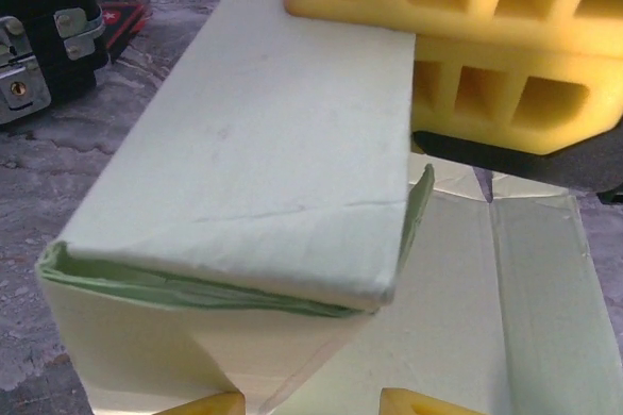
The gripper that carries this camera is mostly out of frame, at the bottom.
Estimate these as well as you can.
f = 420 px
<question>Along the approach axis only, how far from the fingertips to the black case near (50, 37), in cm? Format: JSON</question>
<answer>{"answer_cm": 13.0}</answer>
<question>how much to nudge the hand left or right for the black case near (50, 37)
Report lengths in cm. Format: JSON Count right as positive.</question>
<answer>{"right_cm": -11.1}</answer>
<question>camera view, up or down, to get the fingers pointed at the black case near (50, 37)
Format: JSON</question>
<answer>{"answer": "up"}</answer>
